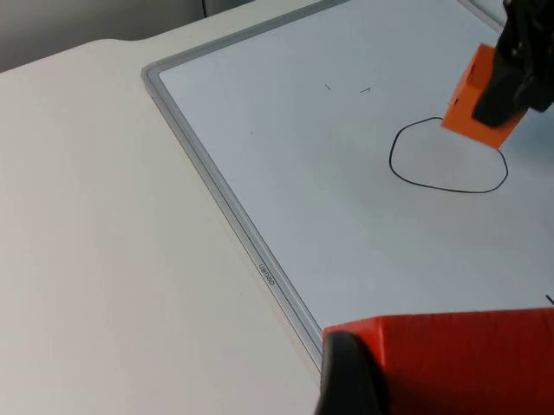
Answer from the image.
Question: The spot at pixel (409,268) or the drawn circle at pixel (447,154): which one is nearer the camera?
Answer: The nearer one is the spot at pixel (409,268).

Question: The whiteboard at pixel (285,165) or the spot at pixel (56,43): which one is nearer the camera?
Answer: The nearer one is the whiteboard at pixel (285,165).

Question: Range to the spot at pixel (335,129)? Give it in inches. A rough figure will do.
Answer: That's 21 inches.

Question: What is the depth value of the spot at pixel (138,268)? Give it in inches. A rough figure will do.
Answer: Looks like 18 inches.

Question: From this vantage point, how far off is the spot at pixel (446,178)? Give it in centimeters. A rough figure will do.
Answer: Estimated at 49 centimeters.

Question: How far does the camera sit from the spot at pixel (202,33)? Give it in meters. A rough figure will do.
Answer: Around 0.63 meters.

